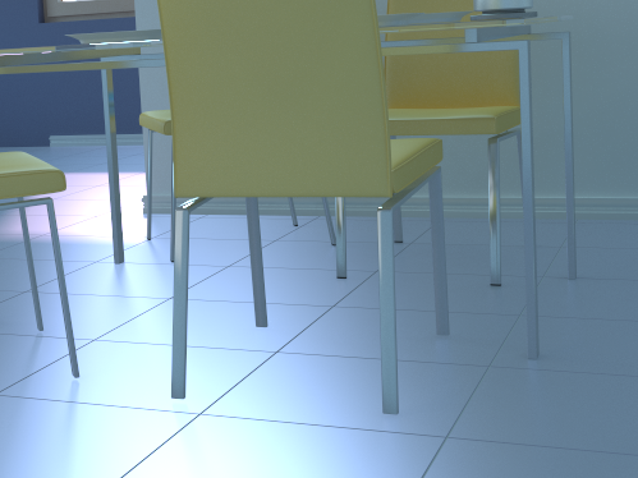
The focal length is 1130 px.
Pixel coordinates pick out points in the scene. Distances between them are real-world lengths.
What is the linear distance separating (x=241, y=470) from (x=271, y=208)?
214cm

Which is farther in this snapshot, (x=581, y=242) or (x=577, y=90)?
(x=577, y=90)

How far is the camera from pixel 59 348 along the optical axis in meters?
2.21

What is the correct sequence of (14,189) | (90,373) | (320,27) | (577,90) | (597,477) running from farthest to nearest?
(577,90) → (90,373) → (14,189) → (320,27) → (597,477)

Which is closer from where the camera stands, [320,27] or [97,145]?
[320,27]

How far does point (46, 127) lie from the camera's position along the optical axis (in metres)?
6.40

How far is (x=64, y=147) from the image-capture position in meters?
6.31

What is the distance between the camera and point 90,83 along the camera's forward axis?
6.26m

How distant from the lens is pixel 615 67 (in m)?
3.28

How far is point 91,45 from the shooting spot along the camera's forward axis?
2.16 m

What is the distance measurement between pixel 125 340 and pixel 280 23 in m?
0.83

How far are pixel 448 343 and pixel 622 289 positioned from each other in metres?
0.55

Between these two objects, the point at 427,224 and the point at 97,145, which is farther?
the point at 97,145

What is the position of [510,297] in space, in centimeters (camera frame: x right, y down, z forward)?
(40, 12, 250)

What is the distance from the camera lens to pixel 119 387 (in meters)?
1.95

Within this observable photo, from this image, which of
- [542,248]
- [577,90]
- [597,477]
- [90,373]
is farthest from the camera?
[577,90]

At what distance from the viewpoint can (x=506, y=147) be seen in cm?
342

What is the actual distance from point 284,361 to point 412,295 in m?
0.54

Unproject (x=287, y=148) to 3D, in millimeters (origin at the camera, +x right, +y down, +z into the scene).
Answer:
(-50, -141, 1771)

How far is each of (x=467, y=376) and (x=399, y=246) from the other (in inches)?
45.3

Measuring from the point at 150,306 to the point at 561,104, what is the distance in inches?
57.3

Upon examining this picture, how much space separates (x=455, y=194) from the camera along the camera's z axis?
3494 millimetres

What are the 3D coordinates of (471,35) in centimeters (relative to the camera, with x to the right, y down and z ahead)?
(26, -35, 197)
